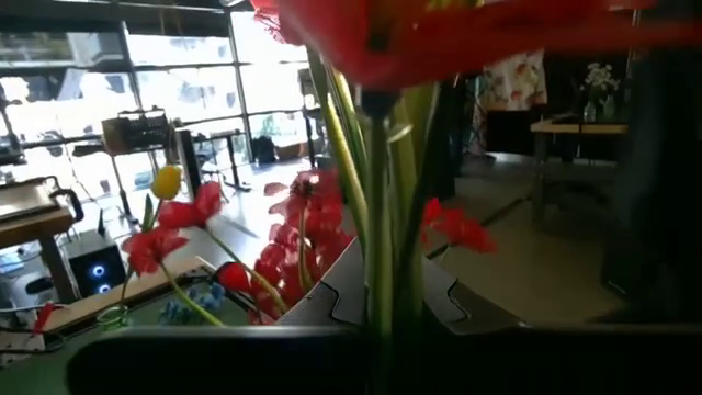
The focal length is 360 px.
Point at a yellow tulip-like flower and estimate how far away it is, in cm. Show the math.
Position in the image: (167, 182)
Opposite edges: (153, 182), (180, 182)
Size in the image = 180 - 153 = 27 px
Real size: about 3.2 cm
Distance = focal length * real size / size in the image = 360 * 3.2 / 27 = 42.7 cm
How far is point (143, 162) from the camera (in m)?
3.875
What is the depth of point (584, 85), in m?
2.458
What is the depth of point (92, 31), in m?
3.762
